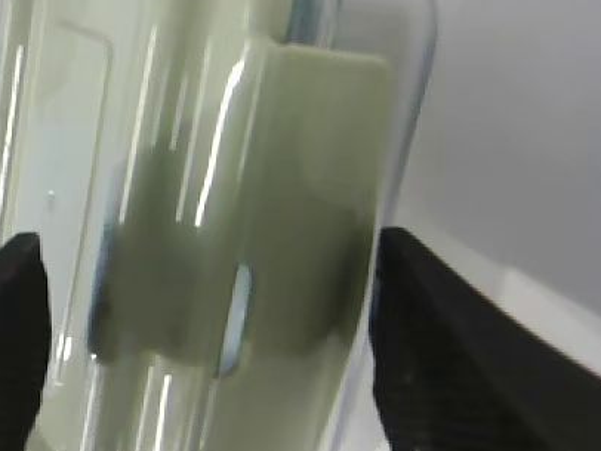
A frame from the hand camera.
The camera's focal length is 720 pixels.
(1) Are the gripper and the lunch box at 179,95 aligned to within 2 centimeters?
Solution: no
